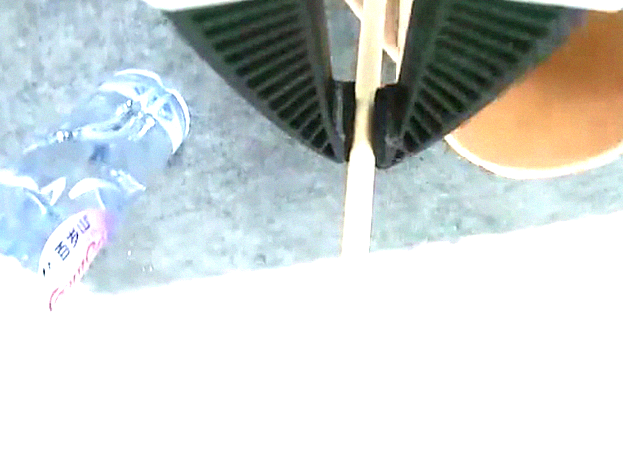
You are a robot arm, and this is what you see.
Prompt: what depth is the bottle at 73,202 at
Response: approximately 25.7 cm

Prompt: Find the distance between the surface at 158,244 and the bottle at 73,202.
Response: approximately 19.6 cm

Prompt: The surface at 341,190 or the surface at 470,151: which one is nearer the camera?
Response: the surface at 470,151

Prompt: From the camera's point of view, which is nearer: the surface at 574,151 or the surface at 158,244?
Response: the surface at 574,151

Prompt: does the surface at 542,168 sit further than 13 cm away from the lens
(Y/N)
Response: Y

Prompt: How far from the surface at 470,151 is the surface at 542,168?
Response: approximately 2.5 cm

